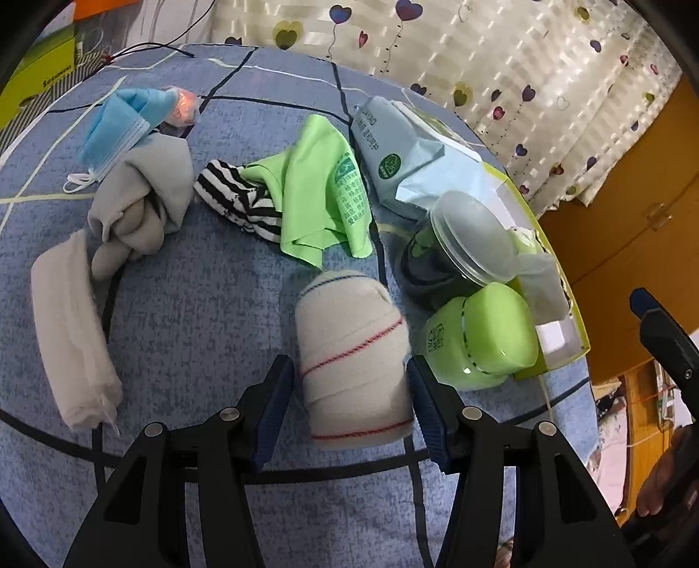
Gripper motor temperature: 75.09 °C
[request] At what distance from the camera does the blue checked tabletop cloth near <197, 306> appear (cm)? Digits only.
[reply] 12.1
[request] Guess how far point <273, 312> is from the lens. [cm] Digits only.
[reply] 13.7
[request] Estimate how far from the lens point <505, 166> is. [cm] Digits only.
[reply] 79.7
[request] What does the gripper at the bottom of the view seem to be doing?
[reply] Picking up a rolled cloth
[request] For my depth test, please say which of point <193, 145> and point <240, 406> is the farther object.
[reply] point <193, 145>
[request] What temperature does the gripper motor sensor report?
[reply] The gripper motor sensor reports 75.09 °C.
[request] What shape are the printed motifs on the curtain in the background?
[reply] Many of them are heart-shaped.
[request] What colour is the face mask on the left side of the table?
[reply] Light blue
